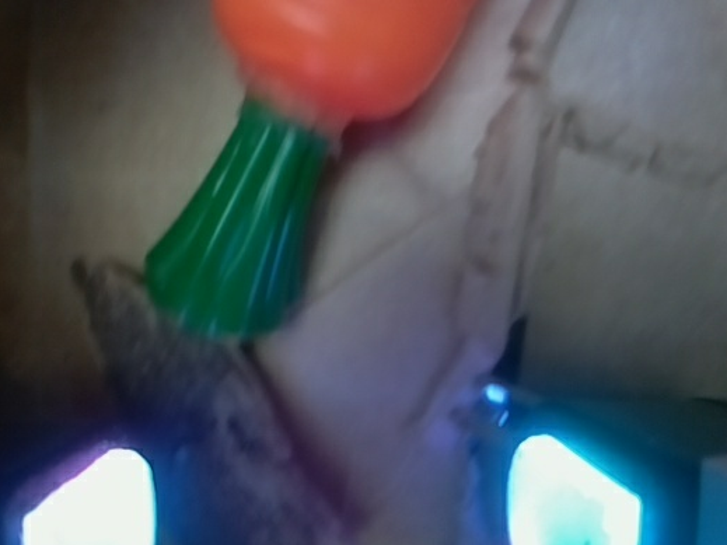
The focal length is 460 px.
Input: distance the point at [488, 391] and the point at [334, 269]
(Unit: metres) Round it. Just the number.
Output: 0.03
Input: Estimate depth: the point at [44, 261]. (Unit: metres) Round it. Just the number.
Output: 0.09
Input: What depth would a depth sensor at the camera report for the point at [245, 369], in metres? Round it. Just the number.
Output: 0.08
Input: I'd like the distance from the camera to the point at [716, 30]. (Unit: metres) Round it. Just the number.
Output: 0.07
Input: What's the depth of the point at [334, 269] in this frame, in metres? Round it. Just the number.
Output: 0.08
Input: Is the point at [488, 391] more distant from the camera than 0.1 m?
Output: no
